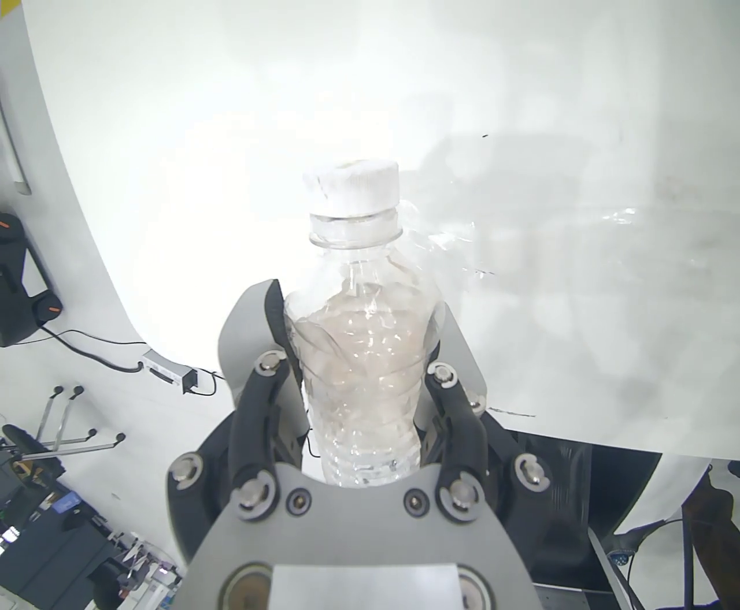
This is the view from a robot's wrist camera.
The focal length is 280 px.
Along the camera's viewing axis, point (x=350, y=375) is 3.9 inches out.
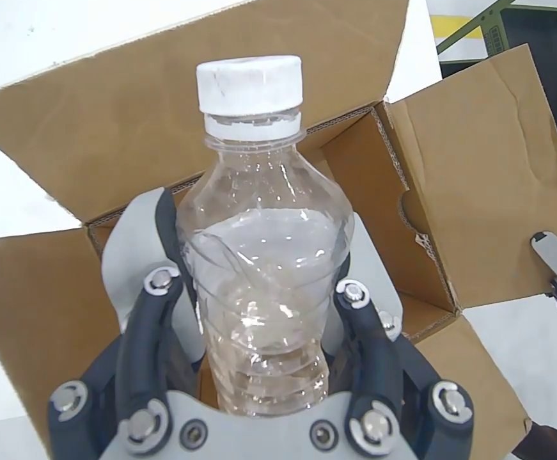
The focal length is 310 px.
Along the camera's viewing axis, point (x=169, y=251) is 3.9 inches out.
